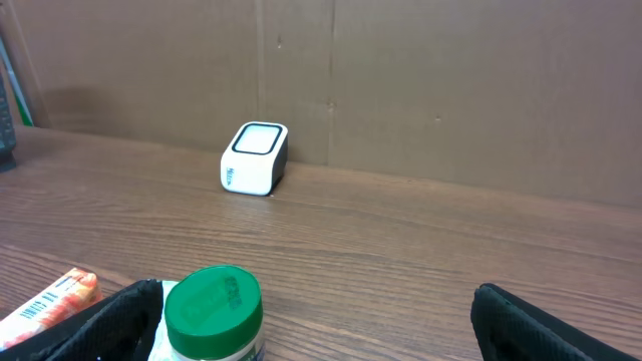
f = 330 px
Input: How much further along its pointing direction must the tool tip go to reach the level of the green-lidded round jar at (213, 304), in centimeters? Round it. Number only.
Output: 9
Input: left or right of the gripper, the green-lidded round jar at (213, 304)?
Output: left
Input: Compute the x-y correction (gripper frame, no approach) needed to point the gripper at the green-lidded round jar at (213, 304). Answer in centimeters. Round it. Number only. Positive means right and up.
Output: -7, -10
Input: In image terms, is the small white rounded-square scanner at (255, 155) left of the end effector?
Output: Yes.
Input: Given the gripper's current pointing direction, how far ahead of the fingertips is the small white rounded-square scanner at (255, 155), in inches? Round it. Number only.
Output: 17
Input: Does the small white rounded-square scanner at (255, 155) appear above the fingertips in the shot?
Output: Yes.
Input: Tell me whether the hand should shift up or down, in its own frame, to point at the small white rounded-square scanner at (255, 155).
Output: down
